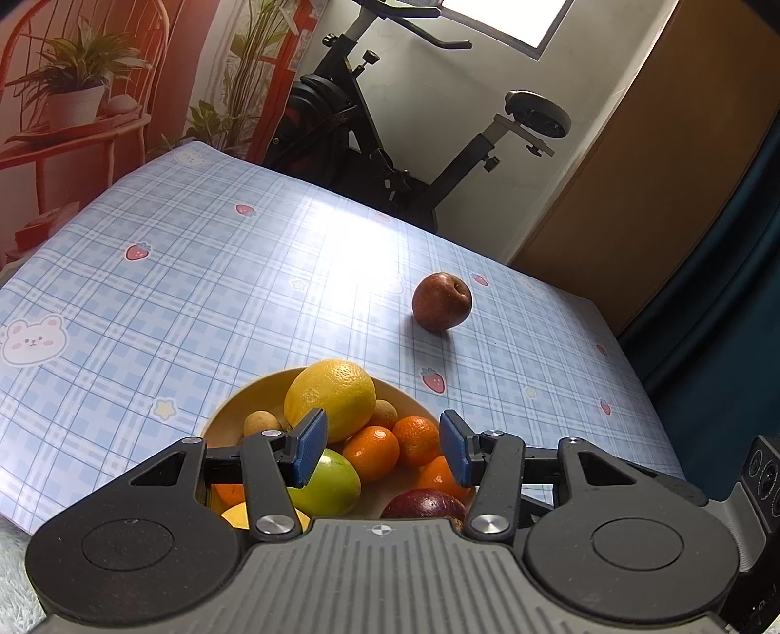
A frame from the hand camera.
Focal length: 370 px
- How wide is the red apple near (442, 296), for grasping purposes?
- Probably around 6.7 cm.
